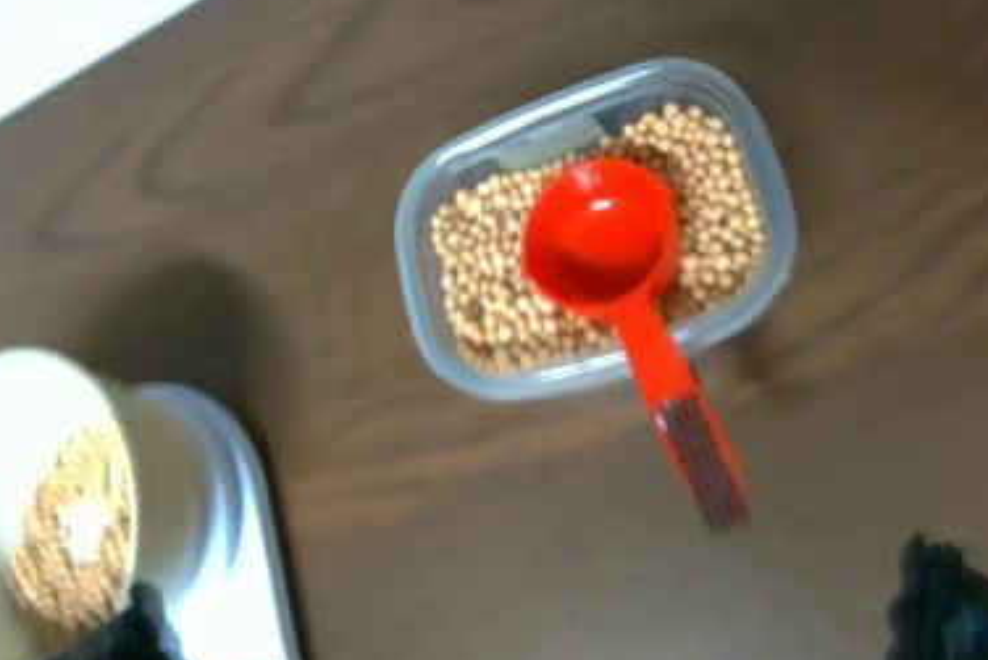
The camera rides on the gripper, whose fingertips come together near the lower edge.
### What depth would a depth sensor at the camera report for the white bowl at pixel <22, 400>? Tell me briefly.
17.2 inches from the camera.

### Compared with the jaws, is the scoop at pixel <600, 243> on the left or the right? Tell me briefly.
Right, no doubt.

### How far is the scoop at pixel <600, 243> in front of your fingers, counting only the gripper's forward direction? Tell me briefly.
10.5 inches.

### My fingers vs the white bowl at pixel <22, 400>: how far apart, left to right? Tell me briefly.
Approximately 10.0 inches to the left.

